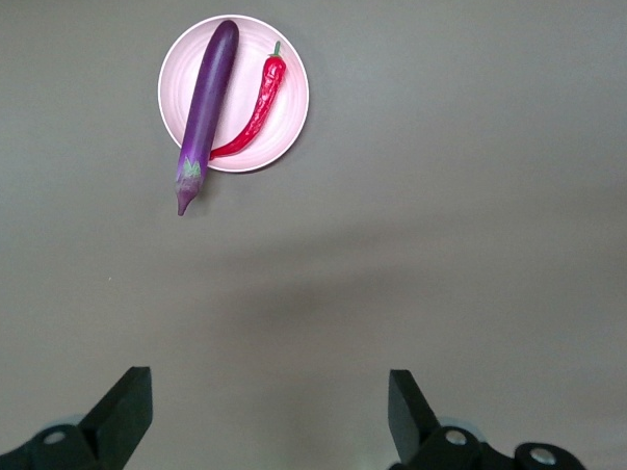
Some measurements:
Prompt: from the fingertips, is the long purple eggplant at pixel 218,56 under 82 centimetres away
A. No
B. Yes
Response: B. Yes

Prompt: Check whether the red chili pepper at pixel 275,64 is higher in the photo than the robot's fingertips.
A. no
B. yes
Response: B. yes

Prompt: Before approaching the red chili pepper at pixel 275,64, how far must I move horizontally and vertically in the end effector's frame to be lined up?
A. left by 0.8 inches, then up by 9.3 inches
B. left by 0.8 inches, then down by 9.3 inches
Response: A. left by 0.8 inches, then up by 9.3 inches

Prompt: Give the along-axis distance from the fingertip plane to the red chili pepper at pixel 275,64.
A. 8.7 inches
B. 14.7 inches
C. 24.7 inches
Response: B. 14.7 inches

